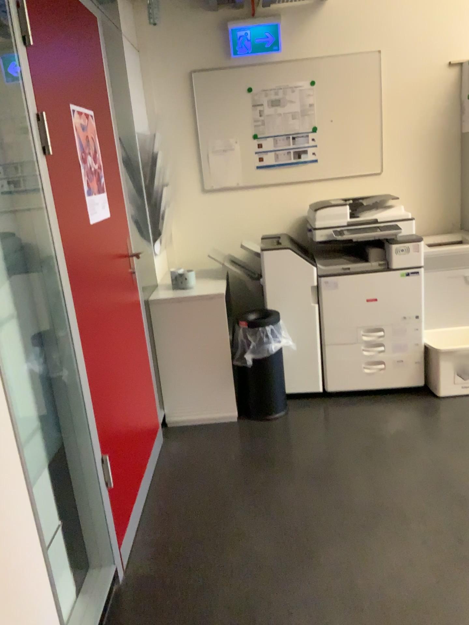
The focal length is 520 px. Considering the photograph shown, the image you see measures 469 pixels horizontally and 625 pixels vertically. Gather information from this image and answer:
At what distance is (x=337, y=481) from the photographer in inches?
93.0

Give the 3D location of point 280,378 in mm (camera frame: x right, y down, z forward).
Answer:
(272, 417, 2996)

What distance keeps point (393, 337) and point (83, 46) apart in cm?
219

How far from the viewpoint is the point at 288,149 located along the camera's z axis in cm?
345

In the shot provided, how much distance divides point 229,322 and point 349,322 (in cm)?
74

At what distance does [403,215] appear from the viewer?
3.16m

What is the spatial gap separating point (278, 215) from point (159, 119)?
1006mm

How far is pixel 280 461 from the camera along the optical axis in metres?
2.56

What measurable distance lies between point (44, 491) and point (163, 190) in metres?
2.38

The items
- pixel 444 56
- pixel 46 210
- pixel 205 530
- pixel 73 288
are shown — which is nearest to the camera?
pixel 46 210

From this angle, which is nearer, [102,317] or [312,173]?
[102,317]

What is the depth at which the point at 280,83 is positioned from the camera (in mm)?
3346

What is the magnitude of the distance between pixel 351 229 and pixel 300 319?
65 centimetres

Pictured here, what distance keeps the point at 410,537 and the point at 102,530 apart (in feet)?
3.75

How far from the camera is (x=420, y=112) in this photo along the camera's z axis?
339 cm

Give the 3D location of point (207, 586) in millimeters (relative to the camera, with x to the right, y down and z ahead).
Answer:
(-91, 991, 1849)

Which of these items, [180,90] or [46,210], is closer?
[46,210]

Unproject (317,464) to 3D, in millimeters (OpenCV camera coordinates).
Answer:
(403, 759, 2508)

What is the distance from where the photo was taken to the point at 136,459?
7.34 ft

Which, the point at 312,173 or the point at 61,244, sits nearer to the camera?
the point at 61,244

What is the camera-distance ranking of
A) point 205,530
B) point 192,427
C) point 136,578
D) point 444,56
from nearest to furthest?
point 136,578
point 205,530
point 192,427
point 444,56

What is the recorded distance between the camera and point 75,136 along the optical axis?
1.93 metres

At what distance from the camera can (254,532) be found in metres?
2.09
